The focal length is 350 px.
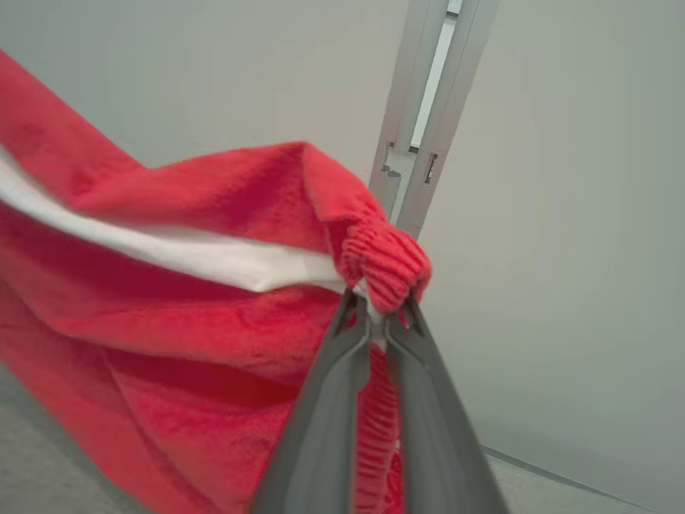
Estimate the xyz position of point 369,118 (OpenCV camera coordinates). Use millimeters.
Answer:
(30, -156, 395)

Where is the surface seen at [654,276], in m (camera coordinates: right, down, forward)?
(0.366, 0.023, 0.382)

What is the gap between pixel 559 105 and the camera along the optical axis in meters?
0.340

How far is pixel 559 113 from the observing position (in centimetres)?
34.3

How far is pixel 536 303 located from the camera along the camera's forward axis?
0.439m

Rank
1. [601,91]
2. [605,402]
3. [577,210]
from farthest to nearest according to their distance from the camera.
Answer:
[605,402] → [577,210] → [601,91]

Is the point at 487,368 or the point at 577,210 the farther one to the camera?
the point at 487,368

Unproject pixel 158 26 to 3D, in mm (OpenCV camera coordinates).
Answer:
(-211, -265, 406)

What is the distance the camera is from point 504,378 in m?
0.504

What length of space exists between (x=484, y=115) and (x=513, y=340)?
300 millimetres

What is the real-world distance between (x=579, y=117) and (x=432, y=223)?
18.9 centimetres

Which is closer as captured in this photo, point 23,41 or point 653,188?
point 653,188

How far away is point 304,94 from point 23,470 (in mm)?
387

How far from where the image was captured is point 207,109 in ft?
1.430

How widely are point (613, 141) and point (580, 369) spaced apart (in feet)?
0.999

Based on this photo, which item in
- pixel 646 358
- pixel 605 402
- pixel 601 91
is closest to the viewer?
pixel 601 91

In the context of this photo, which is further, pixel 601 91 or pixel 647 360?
pixel 647 360

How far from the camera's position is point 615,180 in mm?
353

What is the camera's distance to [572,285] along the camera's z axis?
414mm

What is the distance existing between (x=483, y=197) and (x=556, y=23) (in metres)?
0.180

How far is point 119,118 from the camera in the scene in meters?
0.471

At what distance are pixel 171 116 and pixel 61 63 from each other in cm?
16.5

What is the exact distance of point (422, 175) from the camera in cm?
41.0
